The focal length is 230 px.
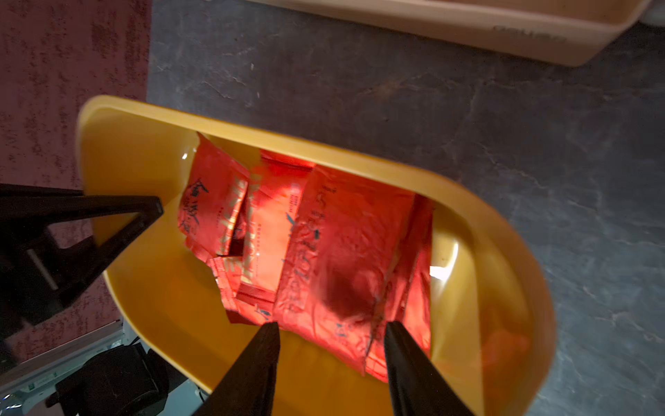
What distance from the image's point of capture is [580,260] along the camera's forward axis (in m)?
0.137

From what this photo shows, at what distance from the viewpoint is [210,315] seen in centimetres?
19.2

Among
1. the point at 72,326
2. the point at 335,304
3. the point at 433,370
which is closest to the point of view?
the point at 433,370

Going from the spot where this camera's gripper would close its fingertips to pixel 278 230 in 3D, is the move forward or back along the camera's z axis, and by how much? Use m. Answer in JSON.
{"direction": "forward", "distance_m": 0.047}

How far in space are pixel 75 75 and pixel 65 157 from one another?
0.124 m

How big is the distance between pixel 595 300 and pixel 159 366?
1.398 feet

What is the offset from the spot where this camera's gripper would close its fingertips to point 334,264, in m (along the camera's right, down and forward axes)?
(0.002, -0.024, 0.018)

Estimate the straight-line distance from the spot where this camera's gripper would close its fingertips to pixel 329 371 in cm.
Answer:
8.7

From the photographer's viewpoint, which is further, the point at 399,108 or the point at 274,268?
the point at 399,108

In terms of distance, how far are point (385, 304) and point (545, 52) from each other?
149 mm

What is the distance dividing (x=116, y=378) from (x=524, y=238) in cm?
41.3

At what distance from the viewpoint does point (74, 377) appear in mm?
253

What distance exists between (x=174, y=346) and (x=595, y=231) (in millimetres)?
280

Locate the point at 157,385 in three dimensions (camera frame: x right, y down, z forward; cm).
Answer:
(-20.0, 19.6, 27.1)

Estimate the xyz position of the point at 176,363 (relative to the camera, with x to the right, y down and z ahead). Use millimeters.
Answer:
(-105, 102, 161)

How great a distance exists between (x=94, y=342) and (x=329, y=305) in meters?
0.741

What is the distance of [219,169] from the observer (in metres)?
0.169

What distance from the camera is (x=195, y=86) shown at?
31.6cm

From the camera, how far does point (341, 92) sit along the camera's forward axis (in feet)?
0.677

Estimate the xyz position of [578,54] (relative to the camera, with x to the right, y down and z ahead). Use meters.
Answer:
(0.123, -0.069, 0.114)

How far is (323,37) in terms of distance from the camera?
210 mm

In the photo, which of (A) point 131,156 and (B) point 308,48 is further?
(B) point 308,48

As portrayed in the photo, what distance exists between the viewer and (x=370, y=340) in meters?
0.112

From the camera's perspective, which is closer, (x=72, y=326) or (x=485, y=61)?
(x=485, y=61)

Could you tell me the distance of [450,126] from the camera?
16.3 cm

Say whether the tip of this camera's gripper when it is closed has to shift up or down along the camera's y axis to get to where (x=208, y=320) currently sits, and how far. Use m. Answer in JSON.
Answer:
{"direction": "down", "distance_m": 0.037}

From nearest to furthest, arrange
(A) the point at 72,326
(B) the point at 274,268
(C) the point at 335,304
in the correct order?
1. (C) the point at 335,304
2. (B) the point at 274,268
3. (A) the point at 72,326
